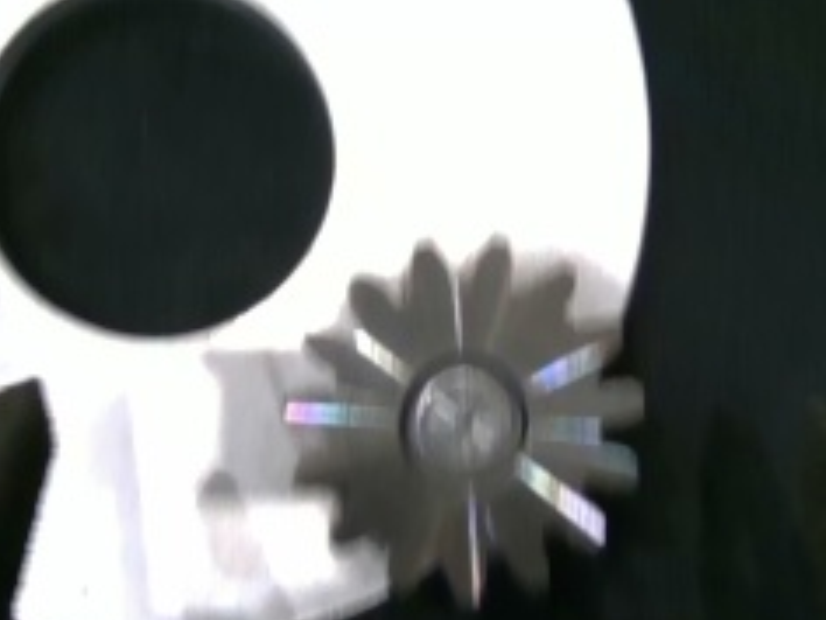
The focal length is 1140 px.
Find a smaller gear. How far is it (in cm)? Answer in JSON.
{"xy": [456, 457], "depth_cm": 13.4}
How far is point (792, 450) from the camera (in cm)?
16.8
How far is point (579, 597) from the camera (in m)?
0.17
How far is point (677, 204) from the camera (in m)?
0.17
